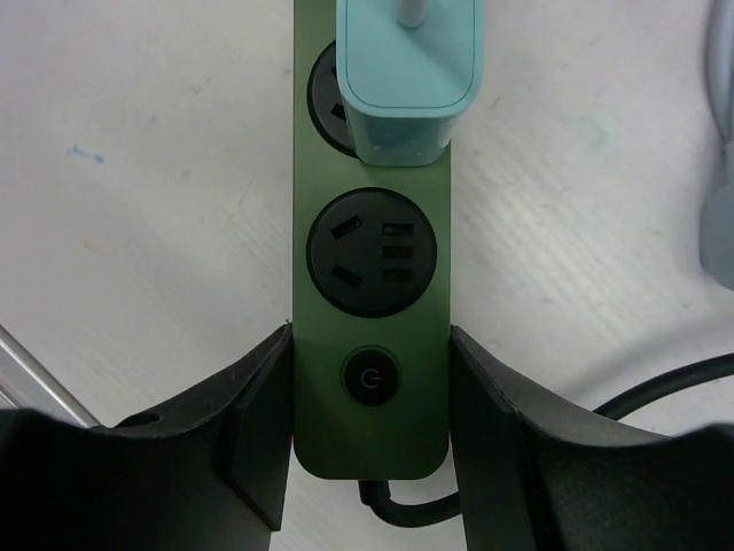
Tell me the distance between the point at (631,375) and the point at (196,100).
A. 429 millimeters
B. 199 millimeters
=> B.
From this vantage point, how far off is the point at (116,64)?
A. 549 millimeters
B. 174 millimeters
C. 309 millimeters
=> B.
I'd like the distance from the camera to the point at (196,100).
A. 109 millimeters
B. 173 millimeters
=> B.
